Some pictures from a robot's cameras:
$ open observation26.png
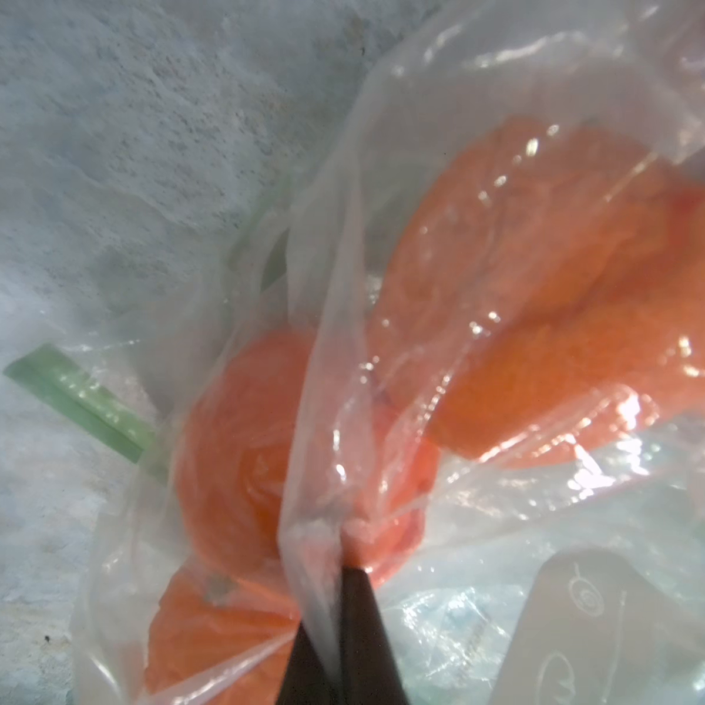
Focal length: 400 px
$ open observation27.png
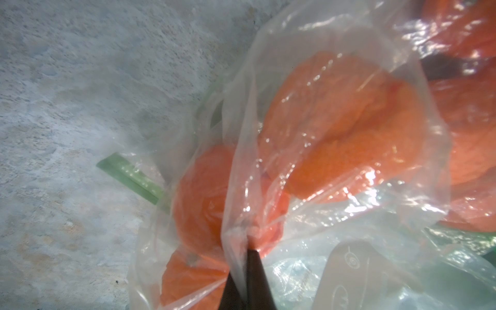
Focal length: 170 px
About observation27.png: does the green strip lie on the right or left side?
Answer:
left
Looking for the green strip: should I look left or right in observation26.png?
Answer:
left
